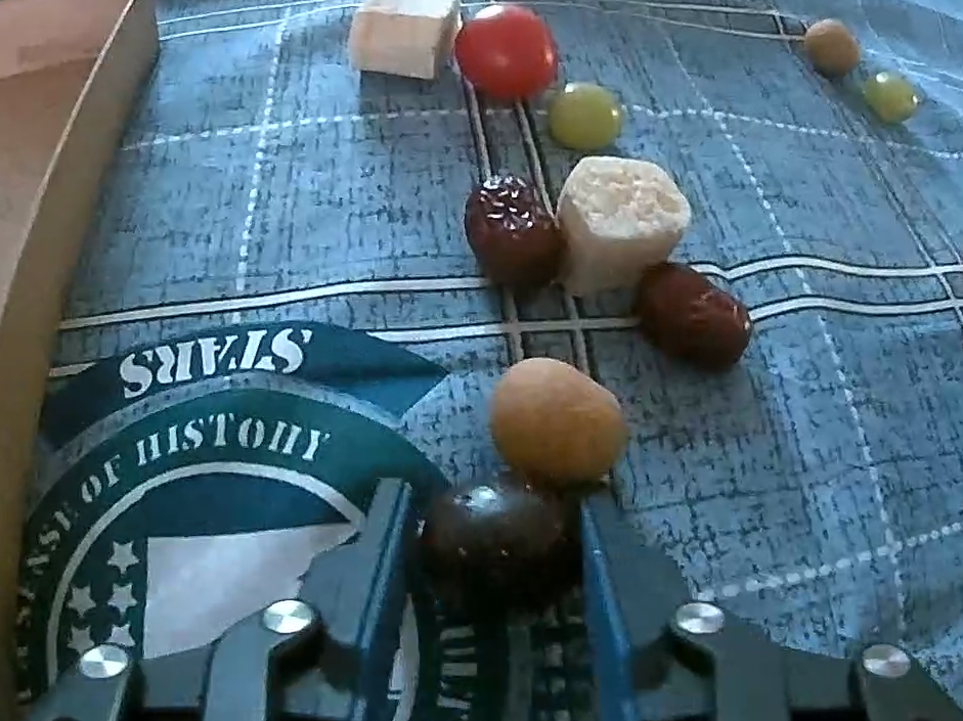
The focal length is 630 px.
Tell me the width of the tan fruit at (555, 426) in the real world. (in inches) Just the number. 1.1
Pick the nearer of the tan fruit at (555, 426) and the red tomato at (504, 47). tan fruit
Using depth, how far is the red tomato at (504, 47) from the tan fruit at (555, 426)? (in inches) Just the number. 4.9
